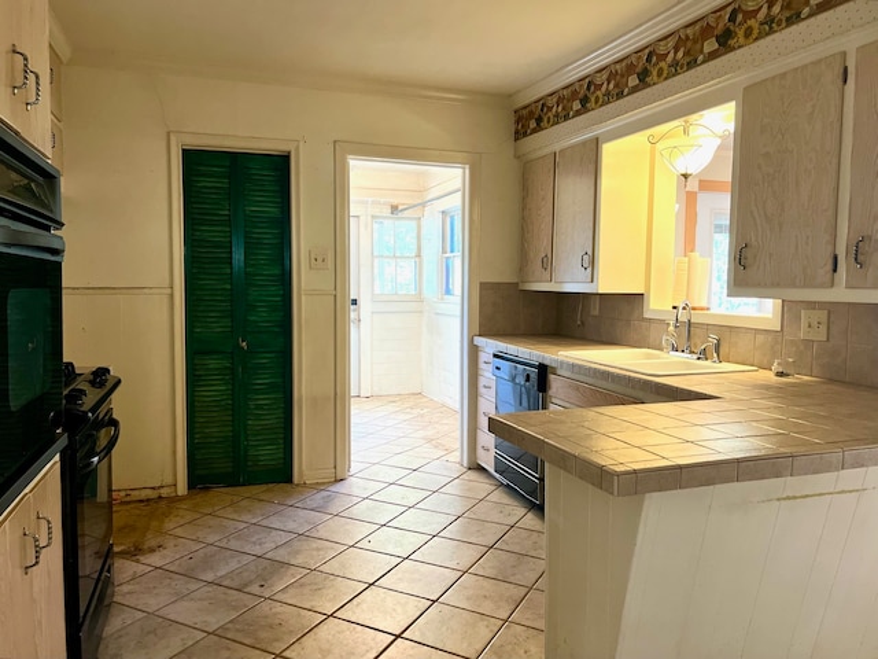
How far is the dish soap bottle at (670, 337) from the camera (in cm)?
322.9
